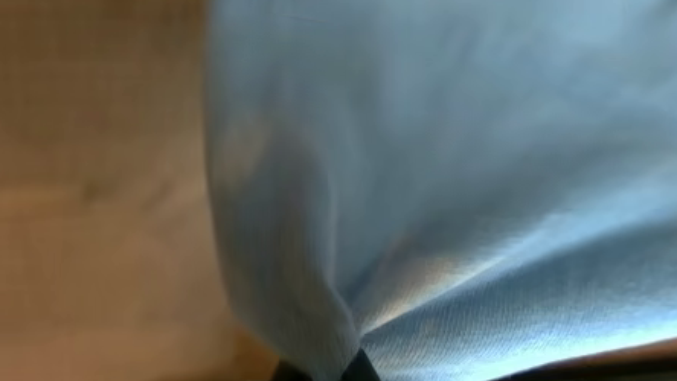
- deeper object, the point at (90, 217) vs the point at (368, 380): The point at (90, 217)
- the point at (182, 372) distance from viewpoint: 36 cm
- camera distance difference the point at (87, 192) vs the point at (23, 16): 5 cm
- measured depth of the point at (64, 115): 23 cm
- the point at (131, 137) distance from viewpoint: 24 cm
